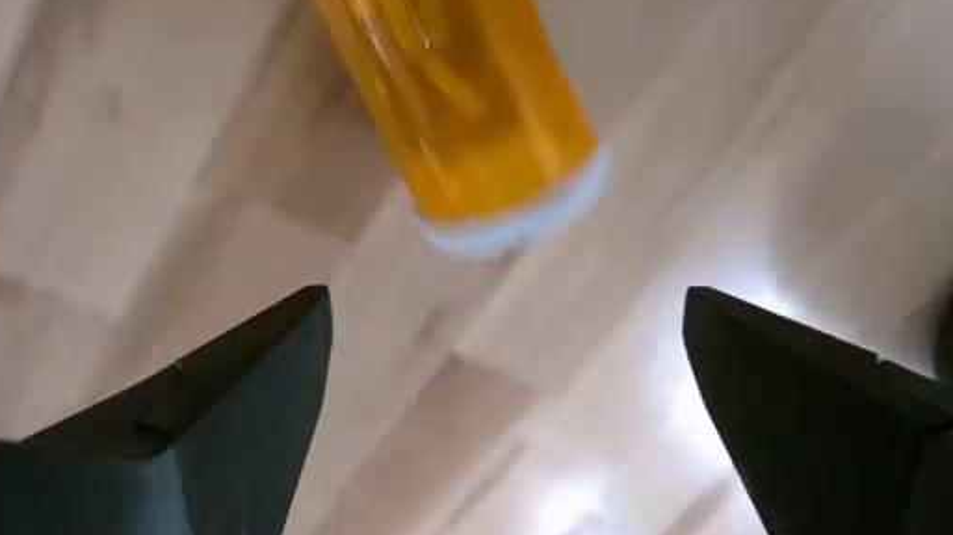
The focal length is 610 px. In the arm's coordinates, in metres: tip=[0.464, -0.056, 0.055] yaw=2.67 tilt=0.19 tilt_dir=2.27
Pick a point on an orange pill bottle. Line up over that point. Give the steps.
Orange pill bottle: at (448, 56)
Spot straight below the gripper: (461, 183)
Offset right in the image ≈ -0.007 m
Offset up in the image ≈ 0.038 m
Image right, in the arm's axes = (cos(yaw), sin(yaw)) = (cos(2.67), sin(2.67)) = (-0.891, 0.454)
Image up, in the arm's axes = (-sin(yaw), cos(yaw)) = (-0.454, -0.891)
Move = offset right · image right + offset up · image up = -0.007 · (-0.891, 0.454) + 0.038 · (-0.454, -0.891) = (-0.011, -0.037) m
New position = tip + move = (0.464, -0.056) + (-0.011, -0.037) = (0.453, -0.093) m
Distance to move = √((-0.011)² + (-0.037)²) = 0.039 m
Already lined up (within 0.02 m)? 0.039 ≥ 0.02, so no
